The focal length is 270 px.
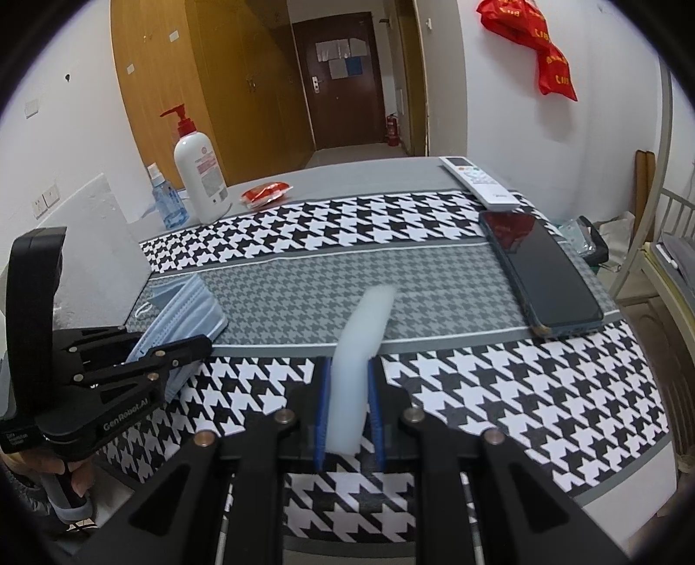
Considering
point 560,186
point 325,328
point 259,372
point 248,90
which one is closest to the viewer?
point 259,372

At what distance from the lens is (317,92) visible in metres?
2.803

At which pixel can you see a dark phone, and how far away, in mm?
(542, 273), 179 mm

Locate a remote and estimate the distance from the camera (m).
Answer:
(479,180), 0.300 m

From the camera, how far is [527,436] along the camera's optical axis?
0.111m

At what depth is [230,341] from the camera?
0.637 ft

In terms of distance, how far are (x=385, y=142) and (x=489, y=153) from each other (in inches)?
107.43

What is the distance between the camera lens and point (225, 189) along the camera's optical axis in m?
0.375

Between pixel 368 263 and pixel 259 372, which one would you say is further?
pixel 368 263

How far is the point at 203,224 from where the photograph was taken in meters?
0.364

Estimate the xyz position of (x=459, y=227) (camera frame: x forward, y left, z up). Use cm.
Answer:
(26.1, -11.9, 7.4)

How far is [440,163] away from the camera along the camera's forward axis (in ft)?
1.353

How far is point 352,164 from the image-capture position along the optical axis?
44.7 cm

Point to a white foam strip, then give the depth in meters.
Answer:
(360, 343), 0.126 meters

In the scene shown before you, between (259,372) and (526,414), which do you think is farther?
(259,372)

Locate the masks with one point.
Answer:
[187,304]

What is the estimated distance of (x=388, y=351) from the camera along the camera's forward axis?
0.170 m

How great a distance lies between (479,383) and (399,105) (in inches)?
136.98

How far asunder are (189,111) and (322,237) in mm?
1427

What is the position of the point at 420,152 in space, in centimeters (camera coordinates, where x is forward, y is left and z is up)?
(238.0, -73.8, 146.8)

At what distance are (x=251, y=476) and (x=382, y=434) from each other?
41mm
